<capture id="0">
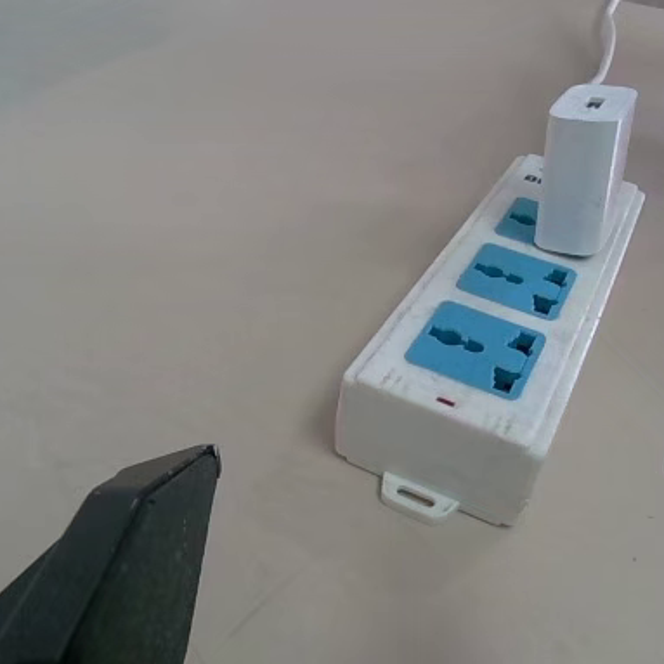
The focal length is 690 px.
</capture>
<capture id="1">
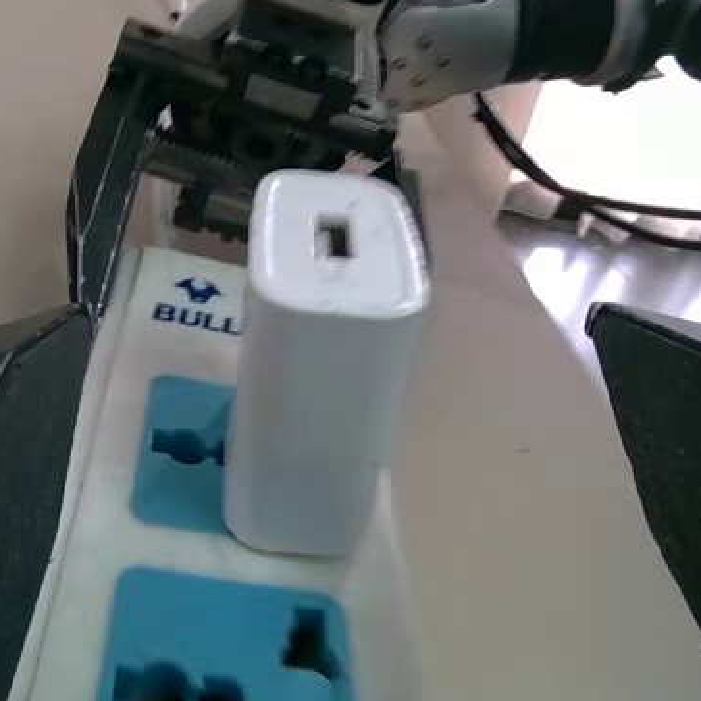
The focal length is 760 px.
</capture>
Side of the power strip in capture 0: right.
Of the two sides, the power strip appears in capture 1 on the left.
